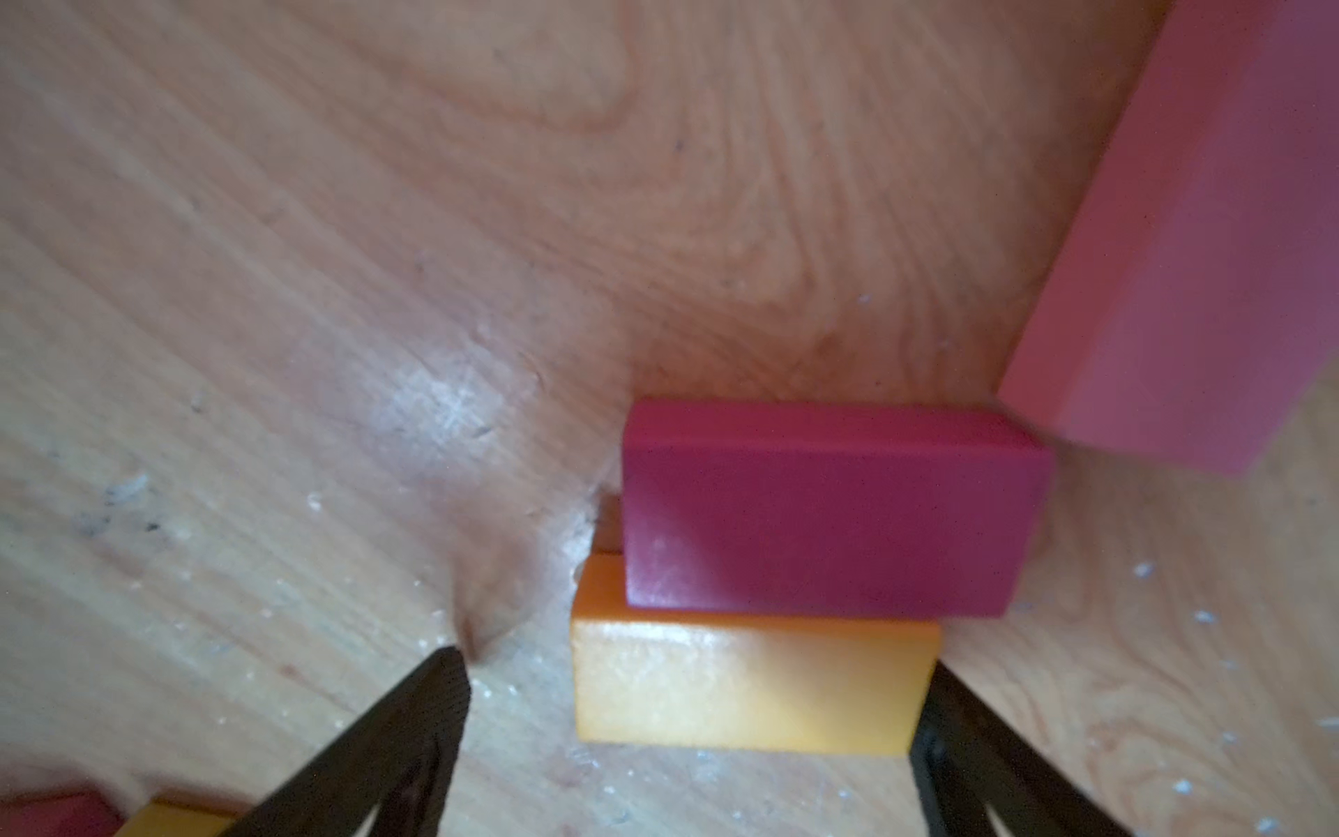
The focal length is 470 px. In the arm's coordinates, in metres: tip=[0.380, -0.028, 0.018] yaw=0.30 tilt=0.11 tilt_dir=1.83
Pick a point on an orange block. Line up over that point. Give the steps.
Orange block: at (747, 688)
Spot straight below the gripper: (676, 672)
Error right in the image ≈ 0.011 m
Error up in the image ≈ 0.010 m, after correcting for the viewing angle (in raw pixels, the point is below the landing spot)
Image right, in the arm's axes = (cos(yaw), sin(yaw)) = (cos(0.30), sin(0.30)) = (0.955, 0.296)
Image up, in the arm's axes = (-sin(yaw), cos(yaw)) = (-0.296, 0.955)
Move = error right · image right + error up · image up = 0.011 · (0.955, 0.296) + 0.010 · (-0.296, 0.955) = (0.008, 0.013) m
Target = tip + move = (0.380, -0.028) + (0.008, 0.013) = (0.388, -0.015) m
Distance to move = √(0.008² + 0.013²) = 0.015 m
Lined up to begin with (within 0.02 m)? 0.015 < 0.02, so yes
